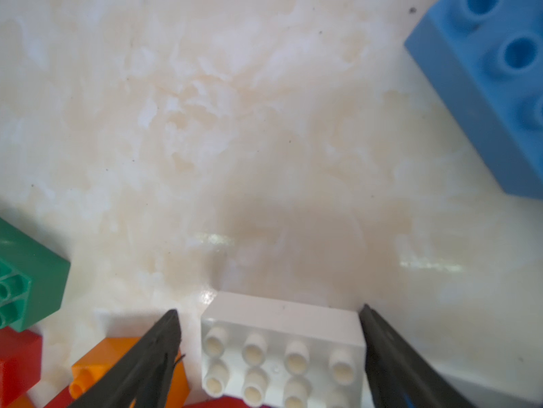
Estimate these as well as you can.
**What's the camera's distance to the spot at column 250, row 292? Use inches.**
4.3 in.

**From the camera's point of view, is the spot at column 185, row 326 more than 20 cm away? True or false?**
False.

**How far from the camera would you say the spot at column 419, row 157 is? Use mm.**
86 mm.

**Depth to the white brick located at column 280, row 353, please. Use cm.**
8.7 cm.

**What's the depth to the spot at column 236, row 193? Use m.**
0.104 m.

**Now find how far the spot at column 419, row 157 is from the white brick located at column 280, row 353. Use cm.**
8.7 cm.

